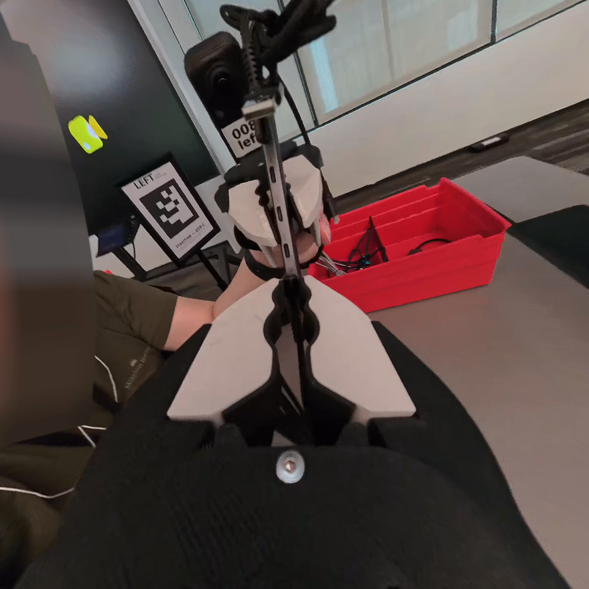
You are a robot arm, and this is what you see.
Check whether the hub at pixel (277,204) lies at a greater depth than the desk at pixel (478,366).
nope
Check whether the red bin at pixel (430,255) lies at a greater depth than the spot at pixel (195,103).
nope
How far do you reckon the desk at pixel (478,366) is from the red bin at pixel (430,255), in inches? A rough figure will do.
about 6 inches
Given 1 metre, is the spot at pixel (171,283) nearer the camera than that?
nope
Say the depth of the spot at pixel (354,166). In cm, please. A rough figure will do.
about 263 centimetres
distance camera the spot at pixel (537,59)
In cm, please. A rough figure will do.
about 208 centimetres
